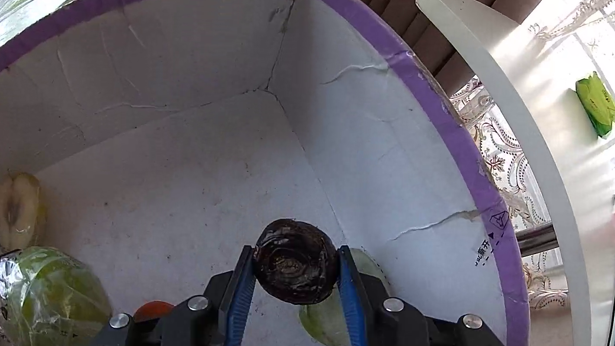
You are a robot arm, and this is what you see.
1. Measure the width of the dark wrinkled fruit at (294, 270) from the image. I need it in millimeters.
I'd estimate 39 millimeters.
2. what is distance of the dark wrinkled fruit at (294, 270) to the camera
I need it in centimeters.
Approximately 11.1 centimeters.
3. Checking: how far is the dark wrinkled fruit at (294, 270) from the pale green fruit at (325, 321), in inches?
I get 1.8 inches.
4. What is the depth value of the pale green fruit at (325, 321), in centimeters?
It's about 13.2 centimeters away.
